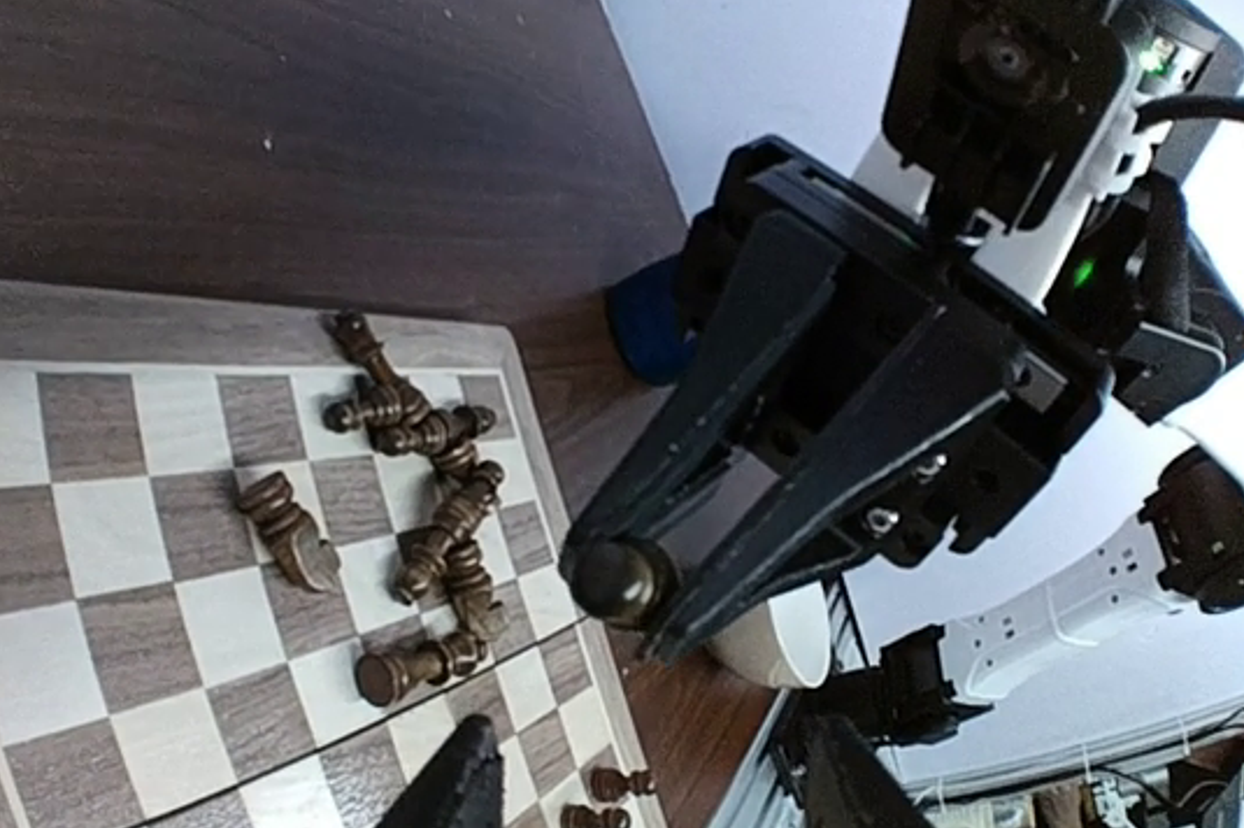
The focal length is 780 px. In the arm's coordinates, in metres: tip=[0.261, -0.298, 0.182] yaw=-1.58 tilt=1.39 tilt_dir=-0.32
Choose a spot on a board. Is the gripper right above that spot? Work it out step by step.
Board: pixel (175, 726)
Spot straight below the gripper: (150, 777)
Error right in the picture ~ 0.003 m
Error up in the picture ~ 0.015 m
Picture right, in the arm's axes = (cos(yaw), sin(yaw)) = (cos(-1.58), sin(-1.58)) = (-0.009, -1.000)
Picture up, in the arm's axes = (-sin(yaw), cos(yaw)) = (1.000, -0.009)
Move = error right * picture right + error up * picture up = 0.003 * (-0.009, -1.000) + 0.015 * (1.000, -0.009) = (0.015, -0.003) m
Target = tip + move = (0.261, -0.298) + (0.015, -0.003) = (0.276, -0.301) m
Distance to move = sqrt(0.015**2 + (-0.003)**2) = 0.015 m
Lined up (within 0.02 m)? 0.015 < 0.02, so yes
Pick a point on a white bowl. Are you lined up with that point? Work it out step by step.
White bowl: pixel (775, 645)
Spot straight below the gripper: (150, 777)
Error right in the picture ~ 0.320 m
Error up in the picture ~ 0.159 m
Picture right, in the arm's axes = (cos(yaw), sin(yaw)) = (cos(-1.58), sin(-1.58)) = (-0.009, -1.000)
Picture up, in the arm's axes = (-sin(yaw), cos(yaw)) = (1.000, -0.009)
Move = error right * picture right + error up * picture up = 0.320 * (-0.009, -1.000) + 0.159 * (1.000, -0.009) = (0.156, -0.321) m
Target = tip + move = (0.261, -0.298) + (0.156, -0.321) = (0.417, -0.619) m
Distance to move = sqrt(0.156**2 + (-0.321)**2) = 0.357 m
Lined up (within 0.02 m)? 0.357 >= 0.02, so no
